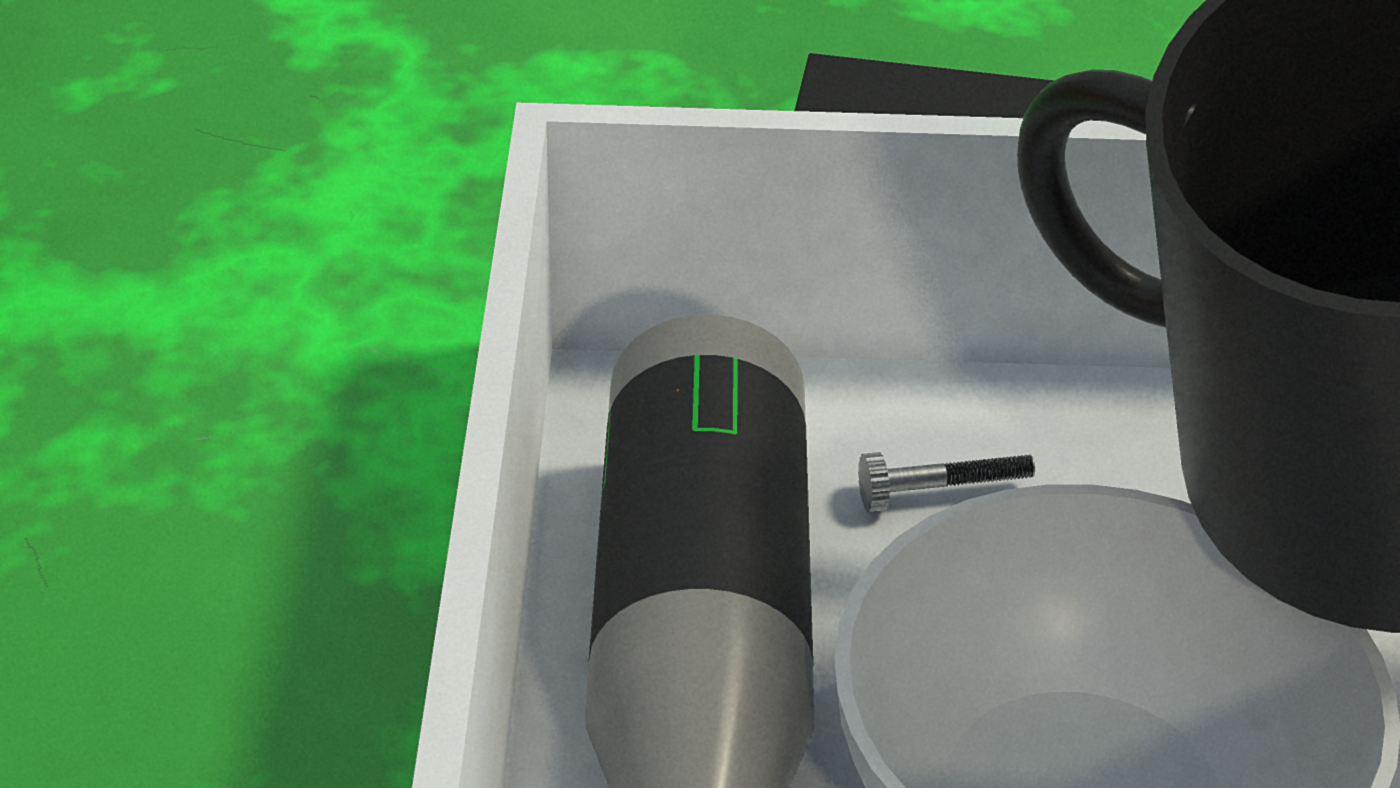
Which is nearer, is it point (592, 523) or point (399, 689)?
point (399, 689)

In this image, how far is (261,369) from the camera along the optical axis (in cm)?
56.1

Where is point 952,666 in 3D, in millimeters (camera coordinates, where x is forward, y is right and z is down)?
(466, 55, 60)

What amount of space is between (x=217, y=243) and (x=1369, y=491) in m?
0.340

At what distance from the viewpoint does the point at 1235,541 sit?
44.0cm

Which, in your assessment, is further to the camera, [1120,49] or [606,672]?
[1120,49]

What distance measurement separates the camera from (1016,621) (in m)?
0.473

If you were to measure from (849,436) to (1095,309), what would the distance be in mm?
74

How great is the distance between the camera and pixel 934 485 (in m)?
0.519

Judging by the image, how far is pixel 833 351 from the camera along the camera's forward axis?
0.565 metres

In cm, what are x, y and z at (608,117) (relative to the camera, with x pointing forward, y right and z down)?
(52.1, -2.2, -6.8)

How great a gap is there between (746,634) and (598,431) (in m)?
0.125

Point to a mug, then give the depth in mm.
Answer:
(1241,334), 374 mm

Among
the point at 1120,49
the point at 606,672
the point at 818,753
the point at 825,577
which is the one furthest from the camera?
the point at 1120,49

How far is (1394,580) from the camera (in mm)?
416

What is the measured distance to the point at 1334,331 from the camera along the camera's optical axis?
0.356 m

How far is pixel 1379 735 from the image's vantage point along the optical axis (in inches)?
16.45

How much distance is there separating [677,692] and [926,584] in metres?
0.071
